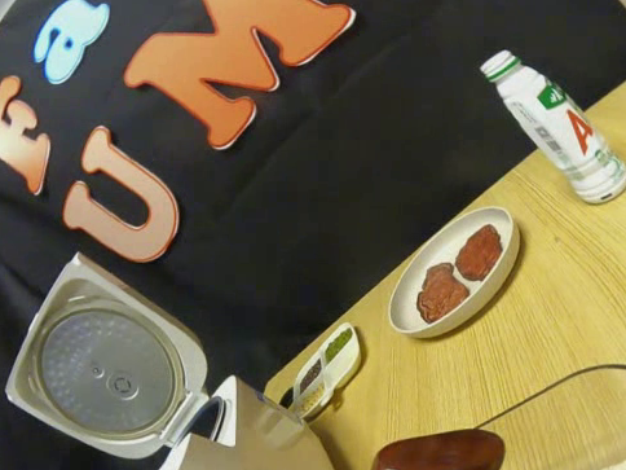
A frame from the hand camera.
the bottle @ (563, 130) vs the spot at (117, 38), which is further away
spot at (117, 38)
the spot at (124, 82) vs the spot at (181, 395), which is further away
spot at (124, 82)
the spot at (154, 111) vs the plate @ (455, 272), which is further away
spot at (154, 111)
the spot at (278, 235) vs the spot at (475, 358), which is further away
spot at (278, 235)
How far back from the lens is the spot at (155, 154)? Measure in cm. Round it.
81
